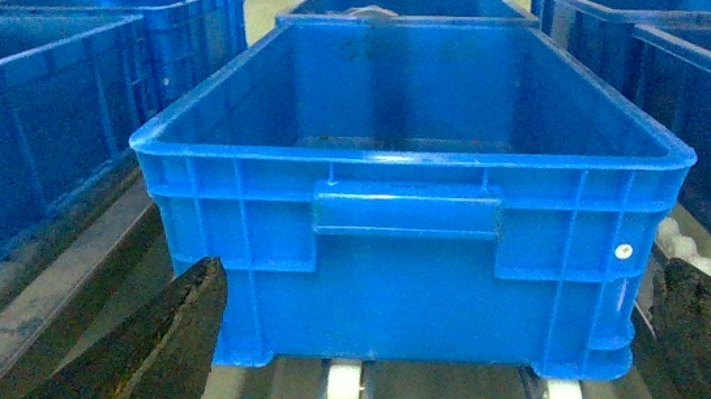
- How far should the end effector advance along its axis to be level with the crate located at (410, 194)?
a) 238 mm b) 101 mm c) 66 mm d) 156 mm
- d
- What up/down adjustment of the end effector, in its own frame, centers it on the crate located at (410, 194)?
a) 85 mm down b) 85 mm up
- a
